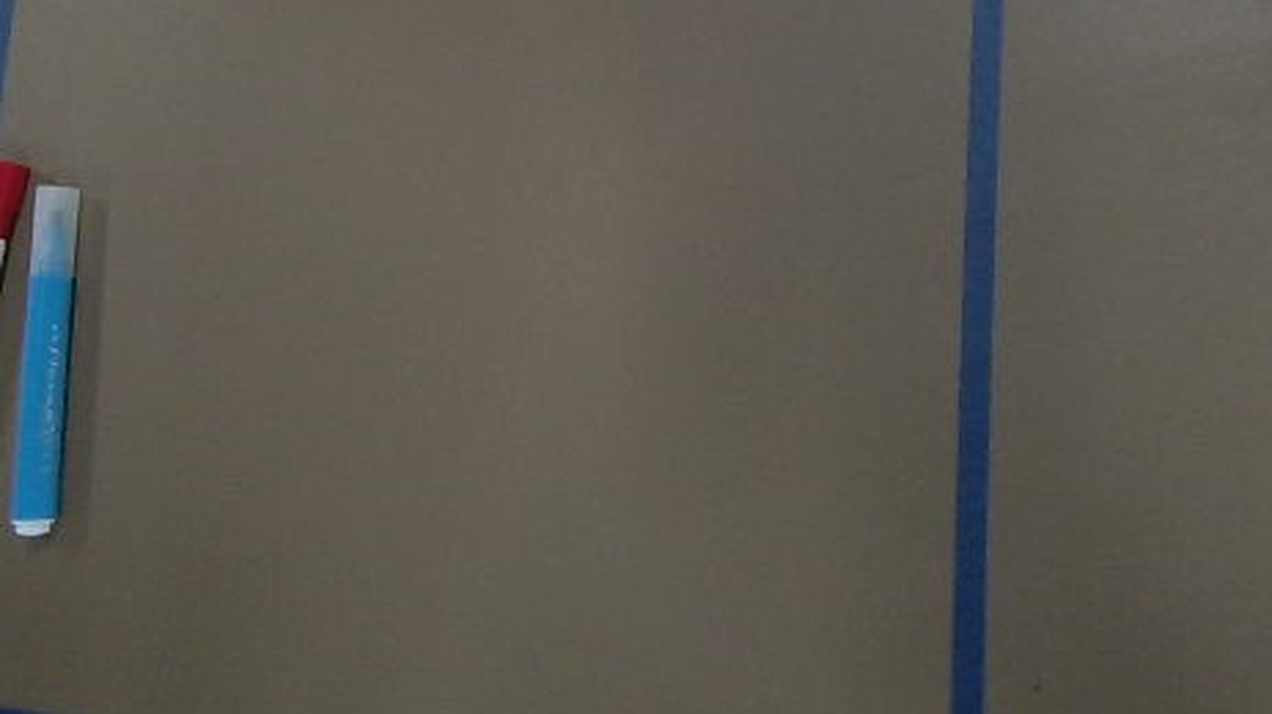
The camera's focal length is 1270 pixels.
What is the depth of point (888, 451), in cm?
41.2
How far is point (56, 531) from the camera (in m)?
0.484
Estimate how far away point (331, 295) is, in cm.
47.1
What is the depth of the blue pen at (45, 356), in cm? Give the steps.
Real size ≈ 13.3 cm
Edge pixels: (33, 534), (57, 186)
Size in pixels = √((57 - 33)² + (534 - 186)²) = 349 px
Depth = focal length × real size / size in pixels = 1270 × 13.3 / 349 = 48.4 cm
